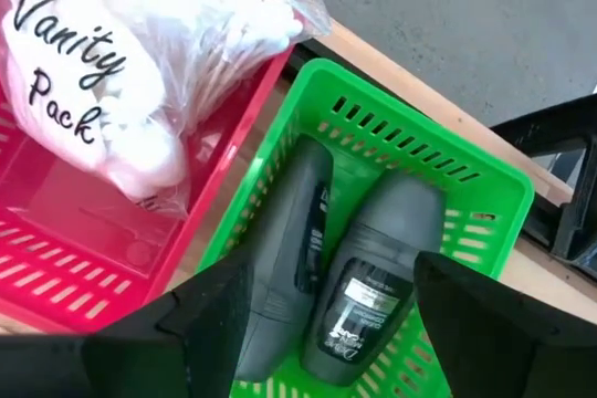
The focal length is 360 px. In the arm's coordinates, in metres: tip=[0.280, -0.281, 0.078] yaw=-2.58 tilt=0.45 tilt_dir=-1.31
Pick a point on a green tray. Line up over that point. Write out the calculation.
Green tray: at (379, 136)
Spot straight below the gripper: (307, 250)
Gap right in the picture ≈ 0.034 m
Gap up in the picture ≈ 0.052 m
Picture right, in the arm's axes = (cos(yaw), sin(yaw)) = (cos(-2.58), sin(-2.58)) = (-0.846, -0.533)
Picture up, in the arm's axes = (-sin(yaw), cos(yaw)) = (0.533, -0.846)
Move = gap right × picture right + gap up × picture up = 0.034 × (-0.846, -0.533) + 0.052 × (0.533, -0.846) = (-0.001, -0.062) m
Goal = tip + move = (0.280, -0.281) + (-0.001, -0.062) = (0.279, -0.343) m
Length of the move = √((-0.001)² + (-0.062)²) = 0.062 m
Lined up before the move (within 0.02 m)? 0.062 ≥ 0.02, so no
